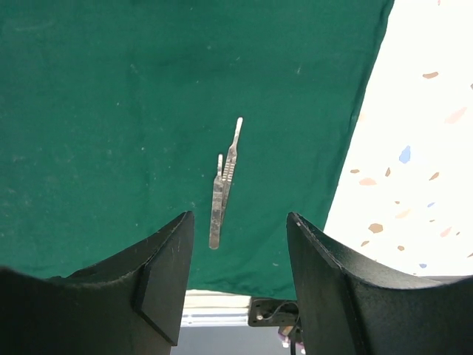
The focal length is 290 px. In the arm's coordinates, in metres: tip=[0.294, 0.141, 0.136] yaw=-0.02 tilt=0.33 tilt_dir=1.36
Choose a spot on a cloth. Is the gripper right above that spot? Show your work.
Cloth: at (126, 94)
Spot straight below the gripper: (231, 127)
Offset right in the picture: about -0.085 m
Offset up in the picture: about 0.031 m
Picture right, in the arm's axes = (cos(yaw), sin(yaw)) = (cos(-0.02), sin(-0.02)) = (1.000, -0.020)
Picture up, in the arm's axes = (-sin(yaw), cos(yaw)) = (0.020, 1.000)
Move = offset right * picture right + offset up * picture up = -0.085 * (1.000, -0.020) + 0.031 * (0.020, 1.000) = (-0.084, 0.033) m
Goal = tip + move = (0.294, 0.141) + (-0.084, 0.033) = (0.210, 0.174) m
Length of the move = sqrt((-0.084)^2 + 0.033^2) = 0.090 m
Lined up (within 0.02 m)? 0.090 >= 0.02, so no
